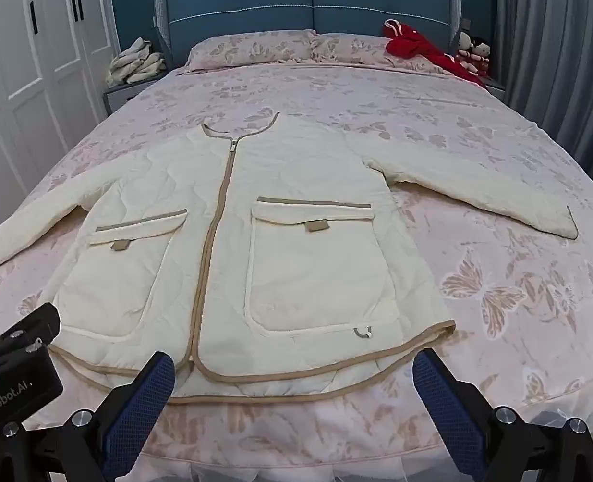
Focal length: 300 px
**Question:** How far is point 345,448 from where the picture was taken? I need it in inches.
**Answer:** It's 8.5in away.

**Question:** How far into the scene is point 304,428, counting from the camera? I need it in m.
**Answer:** Maybe 0.229m.

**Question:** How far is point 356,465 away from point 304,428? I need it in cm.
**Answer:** 6.1cm

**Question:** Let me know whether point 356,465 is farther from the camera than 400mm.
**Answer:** nope

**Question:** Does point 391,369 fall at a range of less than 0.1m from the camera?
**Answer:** nope

